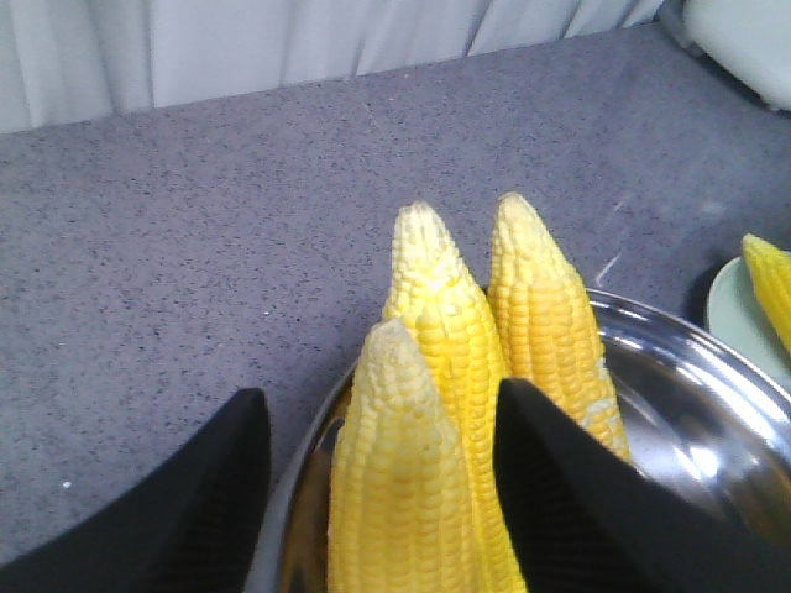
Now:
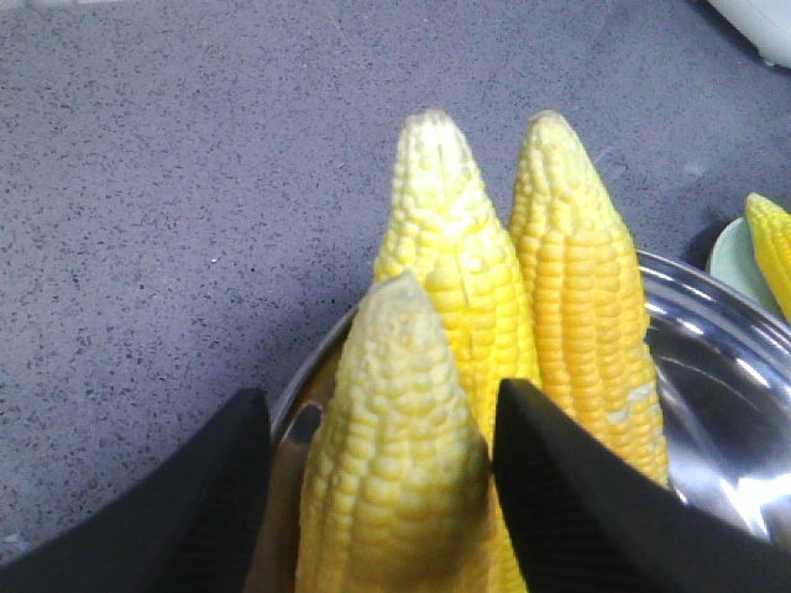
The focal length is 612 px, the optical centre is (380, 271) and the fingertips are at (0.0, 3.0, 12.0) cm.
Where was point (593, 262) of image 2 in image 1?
[550, 304]
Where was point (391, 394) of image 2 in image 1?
[385, 397]
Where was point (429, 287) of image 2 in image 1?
[418, 326]
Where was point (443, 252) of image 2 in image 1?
[428, 301]
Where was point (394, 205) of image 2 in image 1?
[393, 269]
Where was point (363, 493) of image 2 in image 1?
[369, 465]
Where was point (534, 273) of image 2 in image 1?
[507, 314]
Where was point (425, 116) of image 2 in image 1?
[412, 207]
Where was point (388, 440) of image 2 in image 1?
[384, 428]
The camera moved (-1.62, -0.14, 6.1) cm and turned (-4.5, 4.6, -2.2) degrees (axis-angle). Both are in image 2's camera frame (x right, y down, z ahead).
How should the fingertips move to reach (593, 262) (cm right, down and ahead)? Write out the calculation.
In image 1: (550, 304)
Lens distortion: small
With the camera's turn undone = (550, 304) rotated by (4.5, -4.6, 2.2) degrees = (497, 261)
Disparity in x = 497 - 593 = -96 px
Pixels from centre = 497 - 380 = 117 px
Depth = (focal length × move right - pixels from centre × move ahead) / disparity = (612 × (-1.62) - 117 × 6.1) / (-96) = (-991.44 - 713.7) / (-96) = -1705.14 / (-96) = 17.8 cm
Right of the camera = (x - centre x) × depth / focal length = (593 - 380) × 17.8 / 612 = 6.2 cm
Down from the camera = (y - centre y) × depth / focal length = (262 - 271) × 17.8 / 612 = -0.3 cm
Offset = (right, down, depth) - fingertips = (6.2, -0.3, 17.8) - (0.0, 3.0, 12.0) = (6.2, -3.3, 5.8) cm
Between the fingers? no
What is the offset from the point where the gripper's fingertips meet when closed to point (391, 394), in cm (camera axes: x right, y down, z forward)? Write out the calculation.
In image 1: (385, 397)
Lens distortion: small
With the camera's turn undone = (385, 397) rotated by (4.5, -4.6, 2.2) degrees = (332, 347)
Disparity in x = 332 - 391 = -59 px
Pixels from centre = 332 - 380 = -48 px
Depth = (focal length × move right - pixels from centre × move ahead) / disparity = (612 × (-1.62) - (-48) × 6.1) / (-59) = (-991.44 - (-292.8)) / (-59) = -698.64 / (-59) = 11.8 cm
Right of the camera = (x - centre x) × depth / focal length = (391 - 380) × 11.8 / 612 = 0.2 cm
Down from the camera = (y - centre y) × depth / focal length = (394 - 271) × 11.8 / 612 = 2.4 cm
Offset = (right, down, depth) - fingertips = (0.2, 2.4, 11.8) - (0.0, 3.0, 12.0) = (0.2, -0.6, -0.2) cm
Between the fingers? yes
